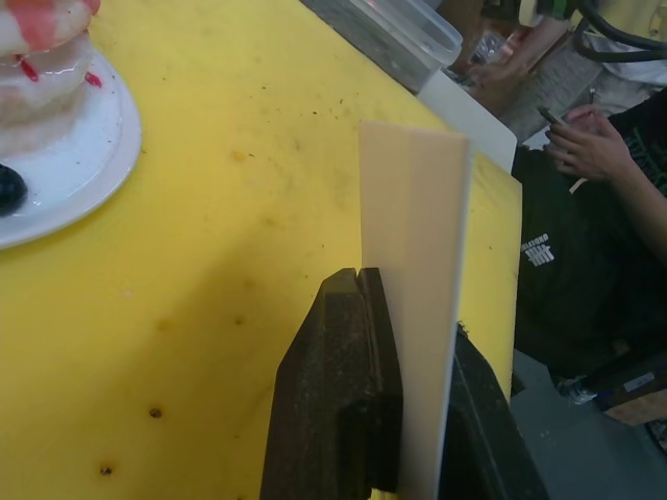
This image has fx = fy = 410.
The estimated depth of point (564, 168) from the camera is 80.3 centimeters.
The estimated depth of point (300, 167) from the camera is 20.3 centimeters.
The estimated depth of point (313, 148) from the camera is 22.0 centimeters.
